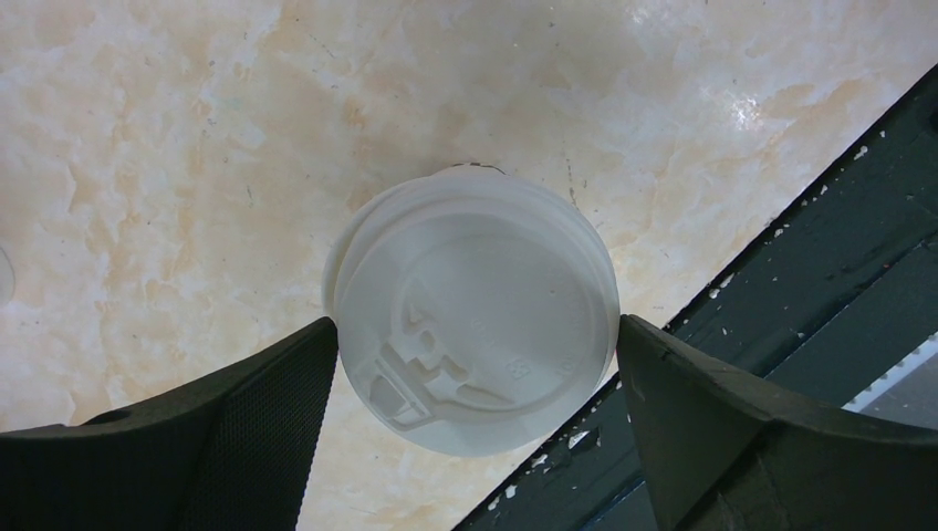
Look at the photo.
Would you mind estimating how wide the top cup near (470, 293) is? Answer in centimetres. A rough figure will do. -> 8 cm
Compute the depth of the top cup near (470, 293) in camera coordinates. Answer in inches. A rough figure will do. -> 5 in
